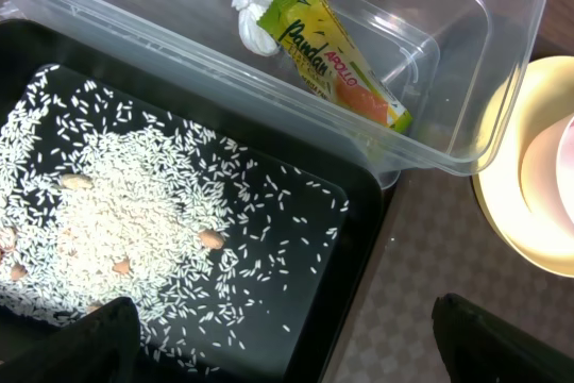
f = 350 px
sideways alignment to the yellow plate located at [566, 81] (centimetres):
right 25.4
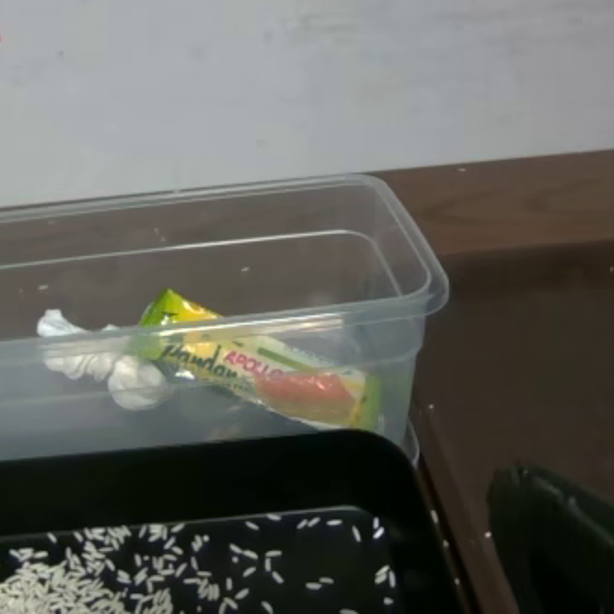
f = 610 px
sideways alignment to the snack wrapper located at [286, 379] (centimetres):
right 2.5
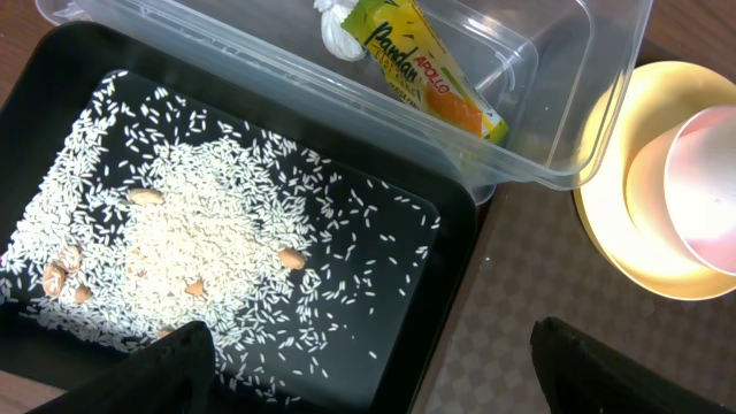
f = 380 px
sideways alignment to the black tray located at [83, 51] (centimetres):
left 17.1
